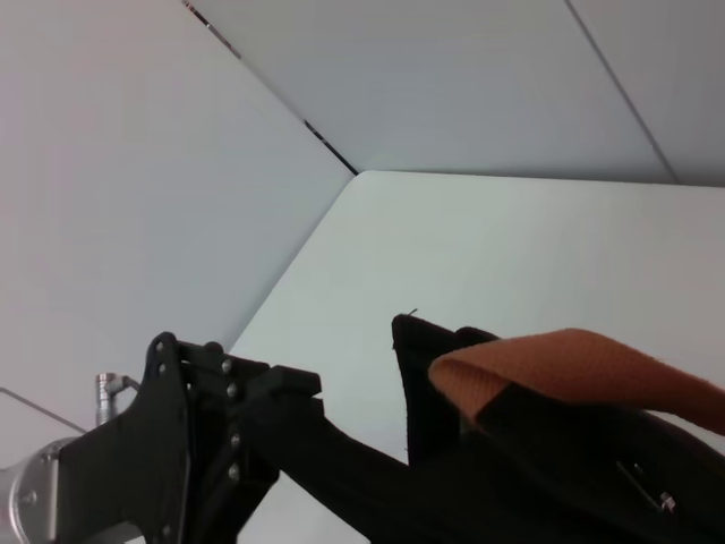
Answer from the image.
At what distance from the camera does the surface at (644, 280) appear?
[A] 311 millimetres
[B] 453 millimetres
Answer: [B] 453 millimetres
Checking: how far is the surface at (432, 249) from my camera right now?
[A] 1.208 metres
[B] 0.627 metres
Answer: [B] 0.627 metres
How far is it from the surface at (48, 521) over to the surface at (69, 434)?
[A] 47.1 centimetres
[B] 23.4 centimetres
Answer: [A] 47.1 centimetres
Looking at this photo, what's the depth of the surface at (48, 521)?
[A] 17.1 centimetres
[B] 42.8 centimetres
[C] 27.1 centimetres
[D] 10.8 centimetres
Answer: [C] 27.1 centimetres
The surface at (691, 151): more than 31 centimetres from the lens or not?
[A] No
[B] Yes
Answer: [B] Yes
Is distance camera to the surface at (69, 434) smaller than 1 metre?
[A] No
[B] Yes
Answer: [B] Yes
